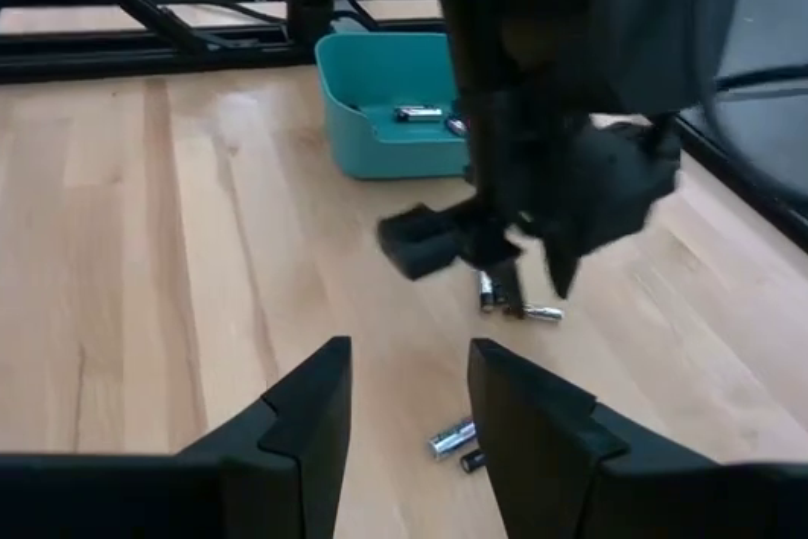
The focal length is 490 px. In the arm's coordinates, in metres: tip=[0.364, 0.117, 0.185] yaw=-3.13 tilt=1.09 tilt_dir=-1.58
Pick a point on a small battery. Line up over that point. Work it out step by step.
Small battery: at (457, 437)
Going straight down, the gripper lands: below the picture
Error right in the picture ≈ 0.049 m
Error up in the picture ≈ 0.062 m
Picture right, in the arm's axes = (cos(yaw), sin(yaw)) = (cos(-3.13), sin(-3.13)) = (-1.000, -0.012)
Picture up, in the arm's axes = (-sin(yaw), cos(yaw)) = (0.012, -1.000)
Move = error right × picture right + error up × picture up = 0.049 × (-1.000, -0.012) + 0.062 × (0.012, -1.000) = (-0.048, -0.063) m
Goal = tip + move = (0.364, 0.117) + (-0.048, -0.063) = (0.316, 0.054) m
Distance to move = √((-0.048)² + (-0.063)²) = 0.079 m
Lined up before the move (within 0.02 m)? 0.079 ≥ 0.02, so no
